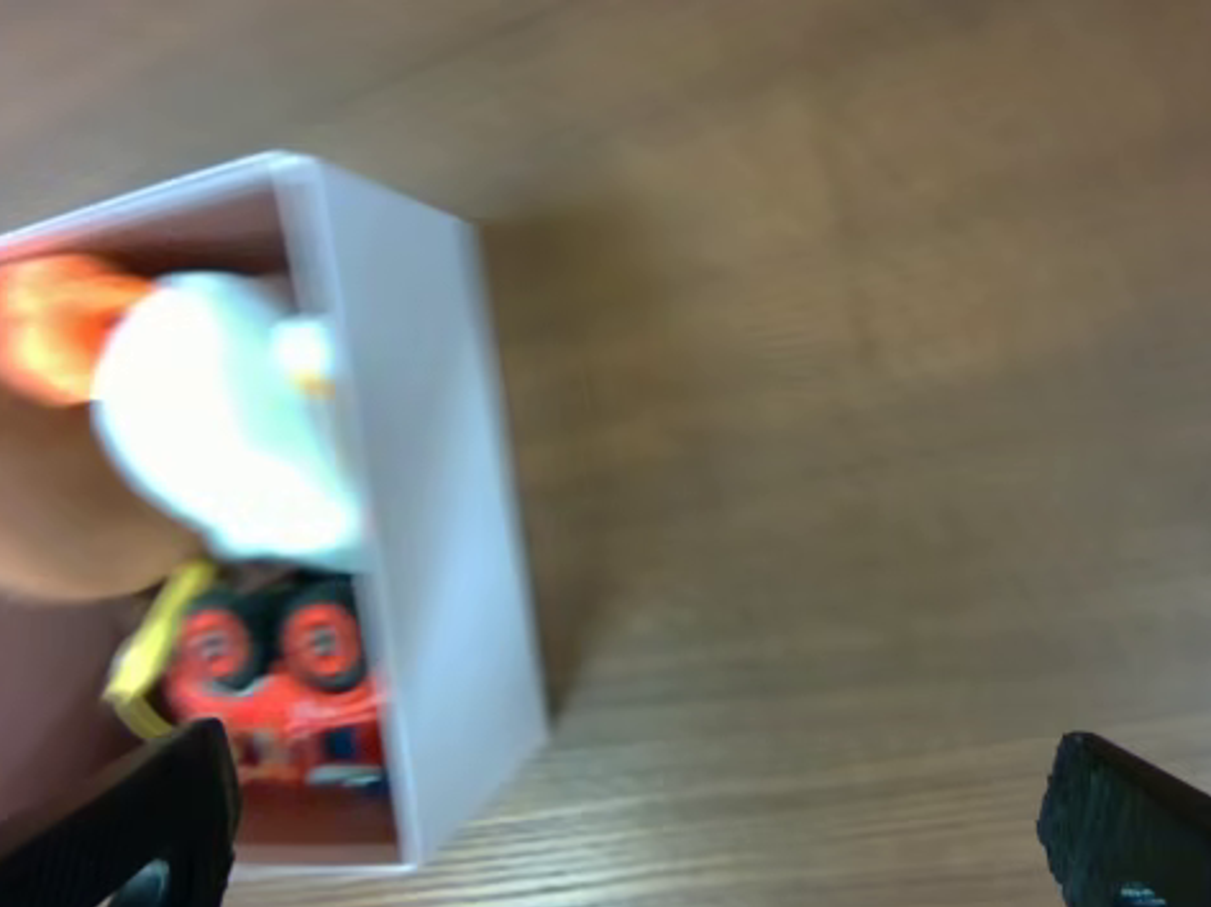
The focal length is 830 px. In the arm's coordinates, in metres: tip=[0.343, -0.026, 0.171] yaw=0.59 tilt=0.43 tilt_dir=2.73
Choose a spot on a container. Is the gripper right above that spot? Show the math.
Container: pixel (436, 488)
Spot straight below the gripper: (795, 526)
Offset right in the image ≈ -0.100 m
Offset up in the image ≈ 0.015 m
Image right, in the arm's axes = (cos(yaw), sin(yaw)) = (cos(0.59), sin(0.59)) = (0.831, 0.556)
Image up, in the arm's axes = (-sin(yaw), cos(yaw)) = (-0.556, 0.831)
Move = offset right * image right + offset up * image up = -0.100 * (0.831, 0.556) + 0.015 * (-0.556, 0.831) = (-0.091, -0.043) m
Target = tip + move = (0.343, -0.026) + (-0.091, -0.043) = (0.252, -0.069) m
Distance to move = sqrt((-0.091)^2 + (-0.043)^2) = 0.101 m
Lined up (within 0.02 m)? 0.101 >= 0.02, so no
